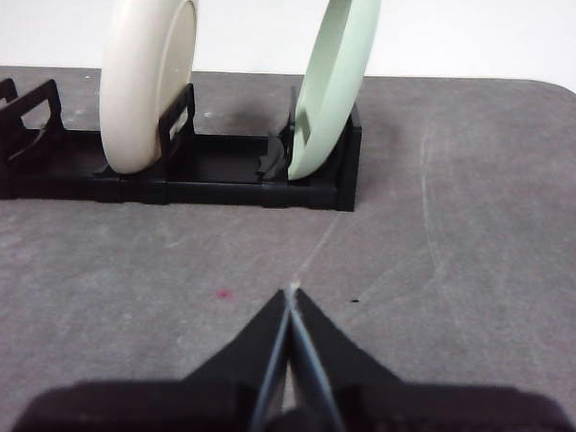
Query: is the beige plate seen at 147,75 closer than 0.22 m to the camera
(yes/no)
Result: No.
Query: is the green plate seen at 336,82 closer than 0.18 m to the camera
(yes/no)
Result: No.
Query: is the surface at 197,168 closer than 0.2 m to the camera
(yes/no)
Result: No.
